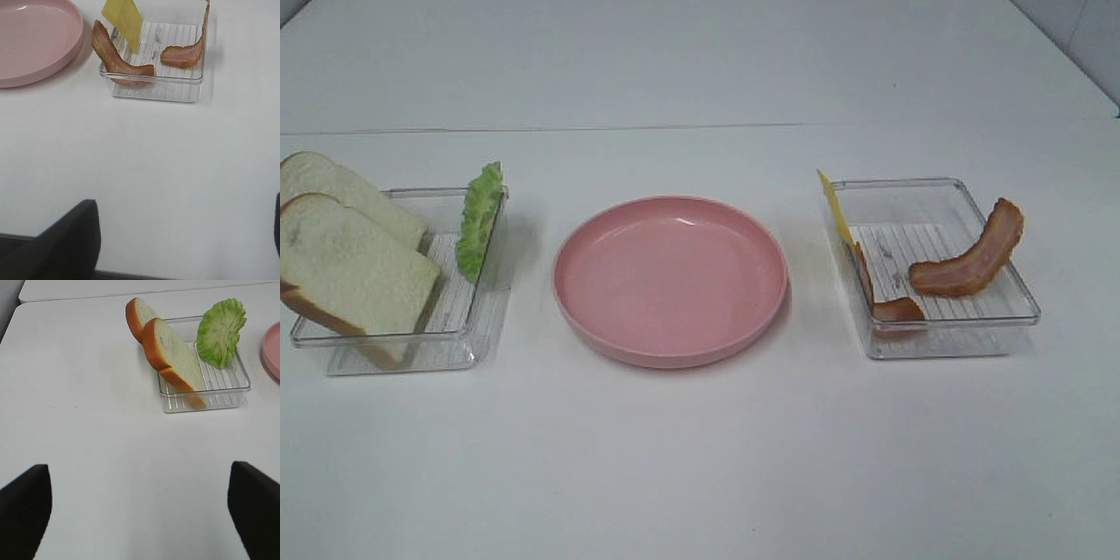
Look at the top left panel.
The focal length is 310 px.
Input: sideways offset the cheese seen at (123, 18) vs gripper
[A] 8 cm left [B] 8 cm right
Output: A
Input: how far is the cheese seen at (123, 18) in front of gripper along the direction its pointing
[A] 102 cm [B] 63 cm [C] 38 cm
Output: C
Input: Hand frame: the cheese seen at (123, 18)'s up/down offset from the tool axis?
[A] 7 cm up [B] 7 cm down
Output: A
